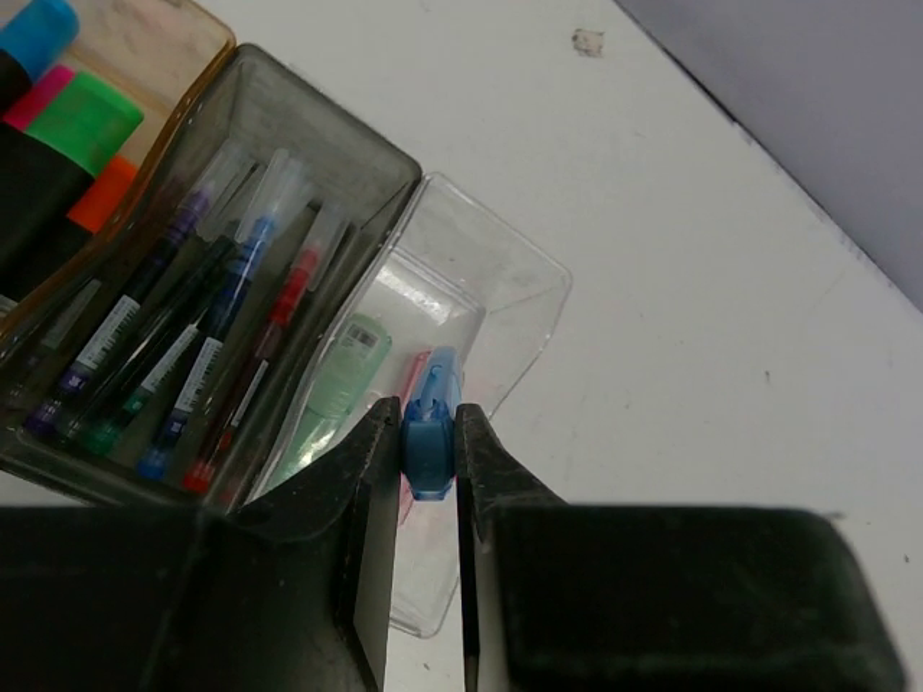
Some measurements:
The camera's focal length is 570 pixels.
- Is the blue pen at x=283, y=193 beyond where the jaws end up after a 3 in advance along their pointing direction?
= yes
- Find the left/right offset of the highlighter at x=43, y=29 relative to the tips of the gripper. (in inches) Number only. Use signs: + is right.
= -5.7
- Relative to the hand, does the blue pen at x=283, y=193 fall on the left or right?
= left
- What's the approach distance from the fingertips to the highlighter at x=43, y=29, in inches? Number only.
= 5.5
